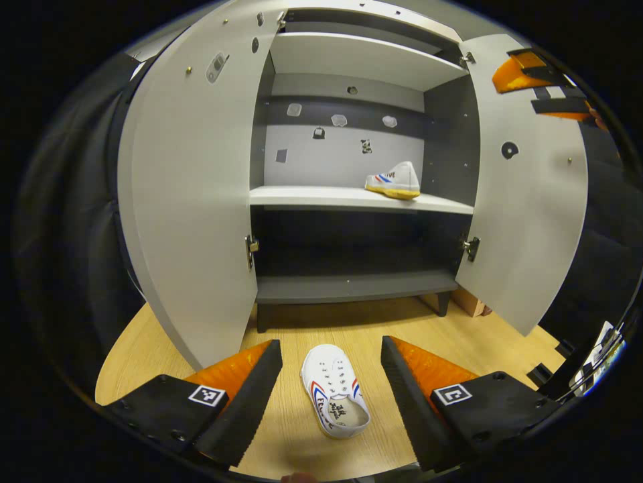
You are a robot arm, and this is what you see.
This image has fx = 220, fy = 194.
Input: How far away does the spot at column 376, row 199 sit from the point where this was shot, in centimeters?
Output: 36.2 centimeters
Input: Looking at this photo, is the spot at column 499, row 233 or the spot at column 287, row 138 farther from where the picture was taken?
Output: the spot at column 287, row 138
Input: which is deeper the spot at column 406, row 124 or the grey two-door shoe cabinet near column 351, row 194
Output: the spot at column 406, row 124
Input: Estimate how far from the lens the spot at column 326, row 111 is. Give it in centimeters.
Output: 50.3 centimeters
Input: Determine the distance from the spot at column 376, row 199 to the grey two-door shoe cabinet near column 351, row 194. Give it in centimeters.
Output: 5.1 centimeters
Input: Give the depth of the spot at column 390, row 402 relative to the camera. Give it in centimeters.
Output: 25.6 centimeters
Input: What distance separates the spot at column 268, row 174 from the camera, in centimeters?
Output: 55.7 centimeters
